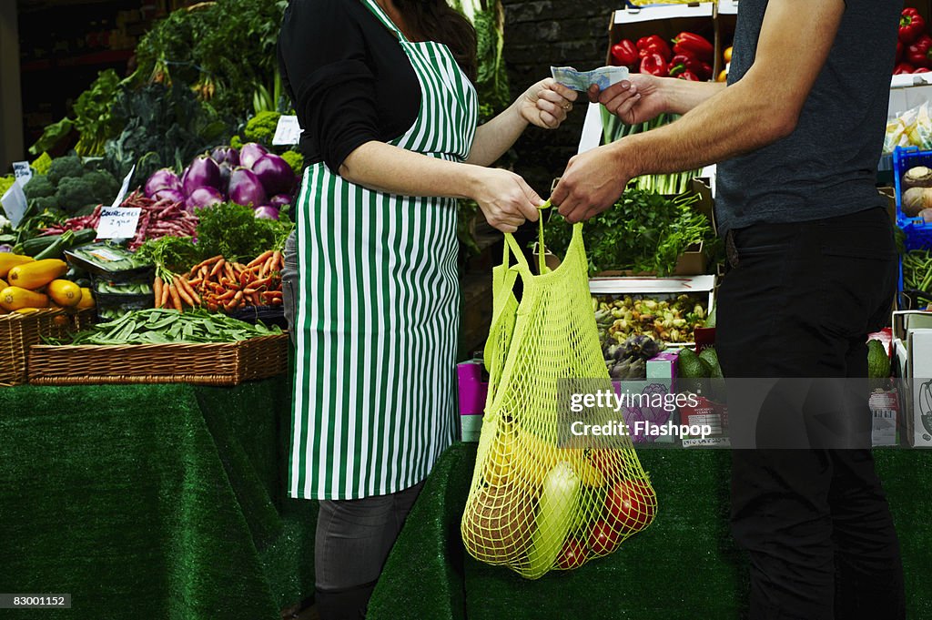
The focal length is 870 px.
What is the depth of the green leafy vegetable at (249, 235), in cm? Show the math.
Endpoints: (196, 228), (289, 232)
Real span ~ 31.4 cm
Apparent span = sqrt((289 - 196)**2 + (232 - 228)**2) = 93 px
Distance from the camera = focal length * real span / apparent span = 870 * 31.4 / 93 = 293.7 cm
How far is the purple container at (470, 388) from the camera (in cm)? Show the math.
Endpoints: (471, 361), (473, 415)
Real span ~ 12.8 cm
Apparent span = sqrt((473 - 471)**2 + (415 - 361)**2) = 54 px
Distance from the camera = focal length * real span / apparent span = 870 * 12.8 / 54 = 206.2 cm
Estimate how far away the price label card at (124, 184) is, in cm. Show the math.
Endpoints: (134, 165), (115, 207)
Real span ~ 18.4 cm
Apparent span = sqrt((134 - 115)**2 + (207 - 165)**2) = 46 px
Distance from the camera = focal length * real span / apparent span = 870 * 18.4 / 46 = 348.0 cm
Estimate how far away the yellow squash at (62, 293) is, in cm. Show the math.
Endpoints: (47, 293), (82, 293)
Real span ~ 10.6 cm
Apparent span = 82 - 47 = 35 px
Distance from the camera = focal length * real span / apparent span = 870 * 10.6 / 35 = 263.5 cm
